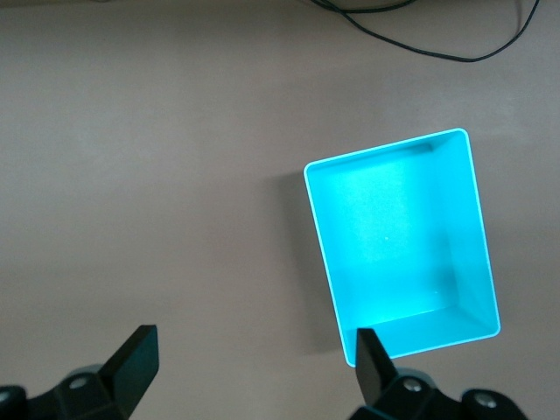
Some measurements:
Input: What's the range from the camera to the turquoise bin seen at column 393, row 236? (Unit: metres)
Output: 0.593 meters.
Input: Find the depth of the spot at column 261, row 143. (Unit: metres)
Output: 0.579 meters.
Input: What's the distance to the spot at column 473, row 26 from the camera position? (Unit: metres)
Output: 0.558 meters.
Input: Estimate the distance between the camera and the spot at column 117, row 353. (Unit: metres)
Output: 0.124 meters.
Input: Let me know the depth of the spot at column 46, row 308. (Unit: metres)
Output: 0.610 meters.
